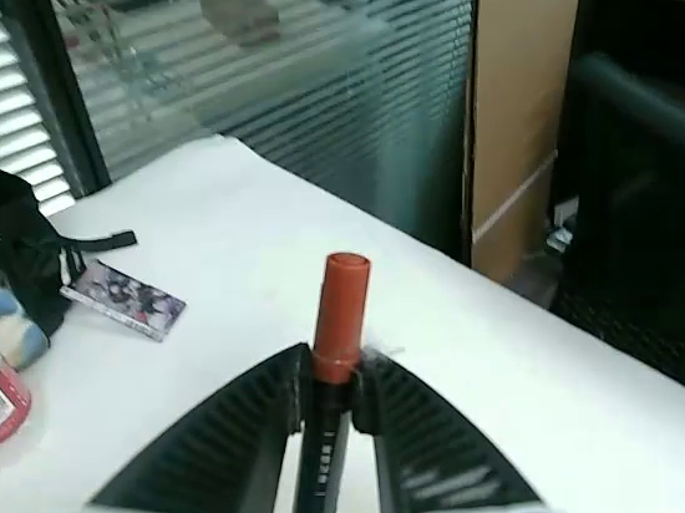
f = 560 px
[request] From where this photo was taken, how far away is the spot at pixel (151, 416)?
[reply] Around 46.8 cm
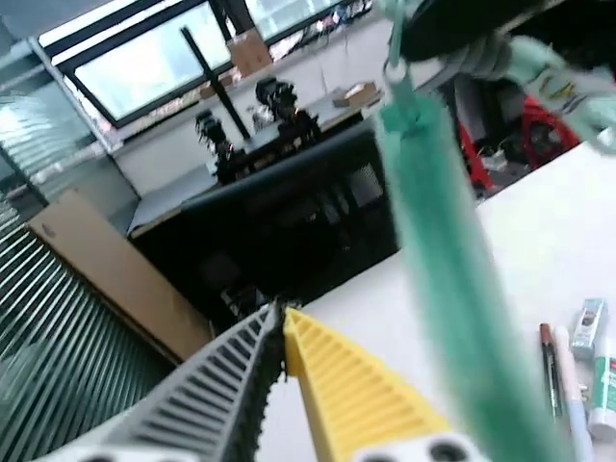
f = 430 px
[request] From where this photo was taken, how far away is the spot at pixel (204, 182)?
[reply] Around 178.7 cm
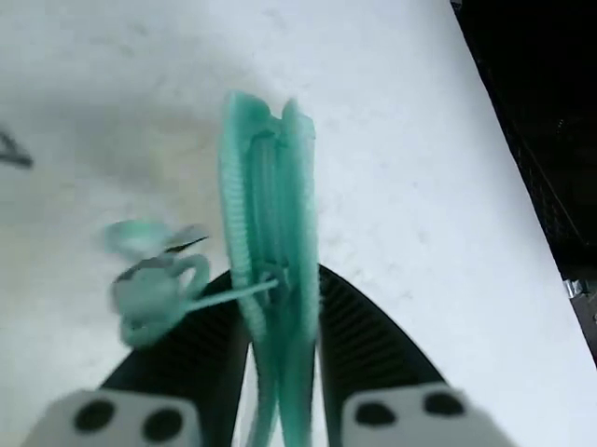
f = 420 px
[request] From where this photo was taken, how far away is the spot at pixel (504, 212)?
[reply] Around 45.7 cm
